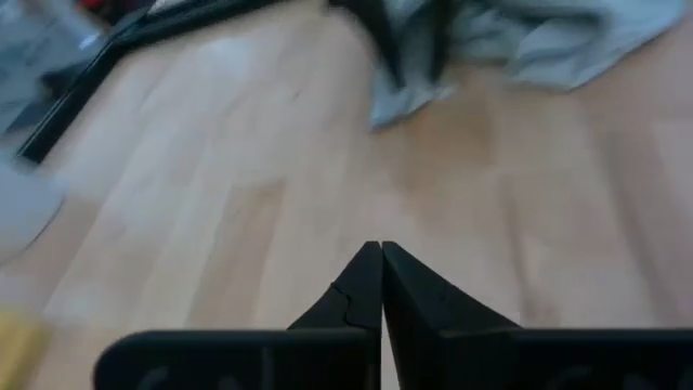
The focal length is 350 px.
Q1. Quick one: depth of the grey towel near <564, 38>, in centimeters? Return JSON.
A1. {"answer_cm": 20.2}

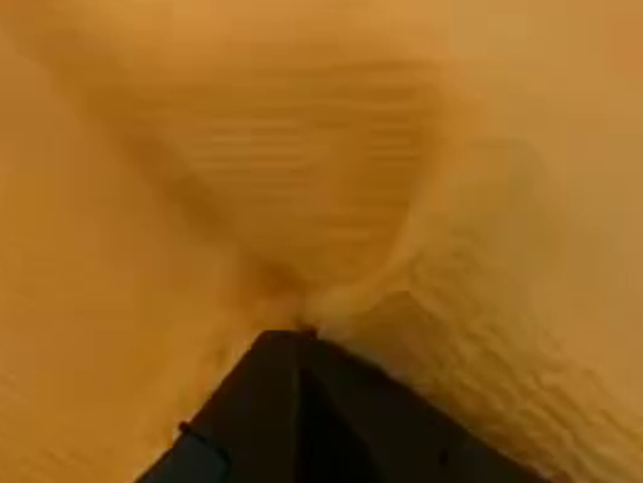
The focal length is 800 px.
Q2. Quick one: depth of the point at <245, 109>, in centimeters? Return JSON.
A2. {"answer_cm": 11.1}

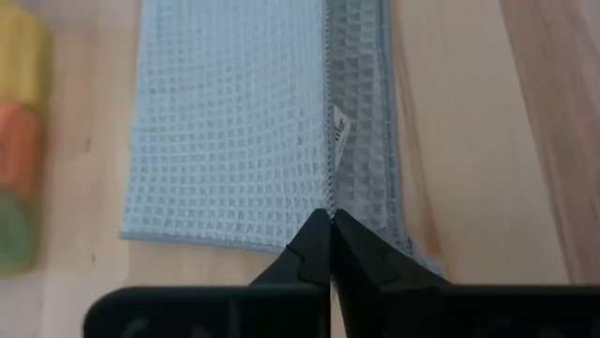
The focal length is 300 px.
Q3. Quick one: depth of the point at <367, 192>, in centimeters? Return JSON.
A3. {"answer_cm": 14.9}

